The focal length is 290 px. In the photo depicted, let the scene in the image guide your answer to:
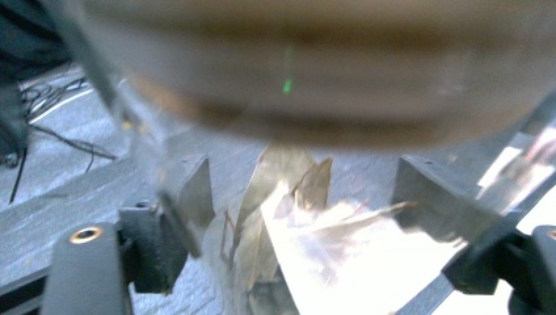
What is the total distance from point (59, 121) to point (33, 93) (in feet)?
1.274

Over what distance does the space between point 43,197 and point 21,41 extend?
2.069m

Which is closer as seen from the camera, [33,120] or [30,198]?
[30,198]

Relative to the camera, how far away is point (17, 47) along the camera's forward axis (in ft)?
5.356

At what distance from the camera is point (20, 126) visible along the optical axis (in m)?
1.417

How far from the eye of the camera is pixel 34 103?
5.470 feet

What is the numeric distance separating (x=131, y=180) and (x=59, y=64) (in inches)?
85.53

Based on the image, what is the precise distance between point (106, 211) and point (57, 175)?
145.4cm

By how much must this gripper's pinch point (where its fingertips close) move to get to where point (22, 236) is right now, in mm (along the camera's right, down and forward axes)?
(-165, 41, 58)

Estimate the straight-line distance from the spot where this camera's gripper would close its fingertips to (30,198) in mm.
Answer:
193

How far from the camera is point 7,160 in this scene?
1336 millimetres

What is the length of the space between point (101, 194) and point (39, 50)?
212.1 cm

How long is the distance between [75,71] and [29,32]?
30.7cm

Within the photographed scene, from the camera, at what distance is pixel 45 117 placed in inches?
62.09

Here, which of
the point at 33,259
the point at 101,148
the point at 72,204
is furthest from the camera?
the point at 101,148

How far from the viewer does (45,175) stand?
1.310 meters

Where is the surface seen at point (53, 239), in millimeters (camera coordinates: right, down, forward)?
(-136, 49, 170)

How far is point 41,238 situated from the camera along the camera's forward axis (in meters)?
0.171

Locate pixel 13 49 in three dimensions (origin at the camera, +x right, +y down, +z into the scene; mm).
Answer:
(-1515, -622, 1623)

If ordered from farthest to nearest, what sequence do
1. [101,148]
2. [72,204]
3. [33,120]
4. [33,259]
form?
1. [33,120]
2. [101,148]
3. [72,204]
4. [33,259]

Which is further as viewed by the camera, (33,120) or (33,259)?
(33,120)

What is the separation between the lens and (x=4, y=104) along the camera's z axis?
136.2 centimetres

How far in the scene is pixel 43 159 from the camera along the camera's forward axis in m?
1.376

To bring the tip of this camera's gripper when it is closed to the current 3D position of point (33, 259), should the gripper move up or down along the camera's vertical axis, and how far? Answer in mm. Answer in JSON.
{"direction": "down", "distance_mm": 51}

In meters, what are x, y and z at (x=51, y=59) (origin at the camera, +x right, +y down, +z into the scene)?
(-1.425, -0.617, 1.776)
